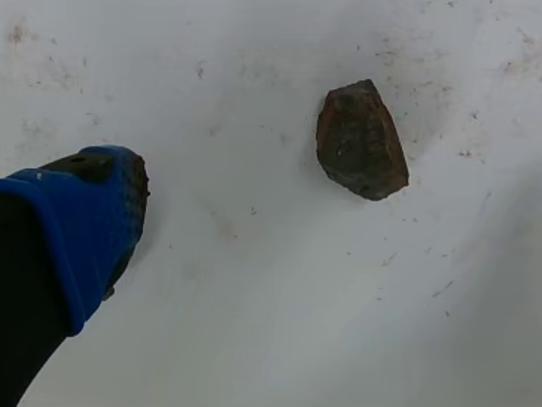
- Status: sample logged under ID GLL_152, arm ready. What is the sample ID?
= GLL_152
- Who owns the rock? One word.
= Unknown
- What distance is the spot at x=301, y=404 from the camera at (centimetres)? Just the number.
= 18.2
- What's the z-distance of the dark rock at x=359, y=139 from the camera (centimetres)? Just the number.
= 12.6
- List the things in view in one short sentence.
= A dark brown rock and a blue and black gripper finger are over a dirty white surface.
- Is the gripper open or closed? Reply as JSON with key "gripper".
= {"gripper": "unclear"}
